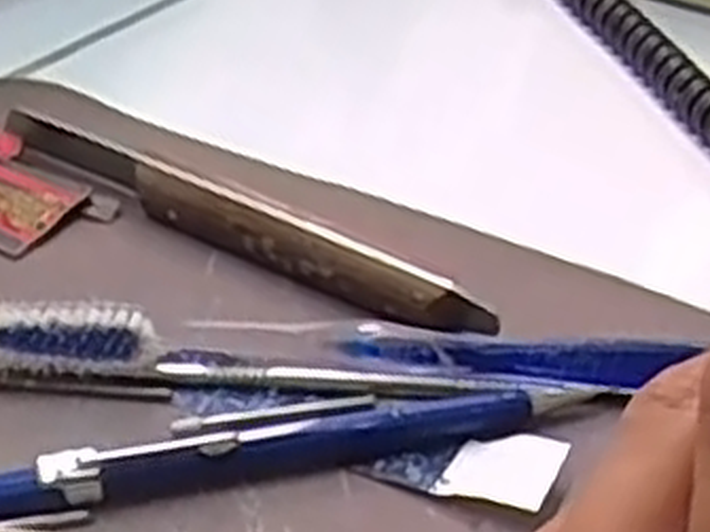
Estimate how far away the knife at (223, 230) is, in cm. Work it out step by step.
Edge pixels: (4, 122), (496, 335)
Actual span across the line of sight ≈ 13.0 cm
Span in the image = √((496 - 4)² + (335 - 122)²) = 536 px
Focal length ≈ 1260 px
Distance from the camera = focal length × actual span / span in the image = 1260 × 13.0 / 536 = 30.6 cm
